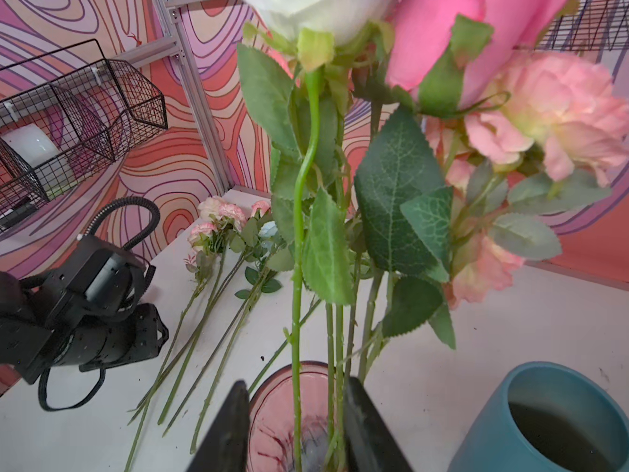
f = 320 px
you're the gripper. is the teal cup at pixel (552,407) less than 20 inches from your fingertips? Yes
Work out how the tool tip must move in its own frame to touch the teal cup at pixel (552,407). 7.9 inches to the right / 5.8 inches down / 3.8 inches forward
